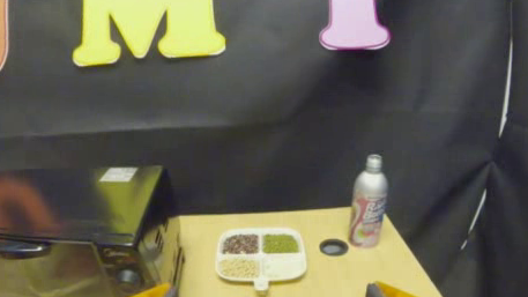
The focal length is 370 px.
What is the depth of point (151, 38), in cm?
71.7
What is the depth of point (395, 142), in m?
0.84
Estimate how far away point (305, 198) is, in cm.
86.1
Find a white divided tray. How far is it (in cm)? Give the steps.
Location: (255, 266)
Edge pixels: (216, 260), (305, 260)
Span in the image = 305 - 216 = 89 px
Real span ~ 15.7 cm
Distance from the camera = focal length * real span / span in the image = 370 * 15.7 / 89 = 65.3 cm
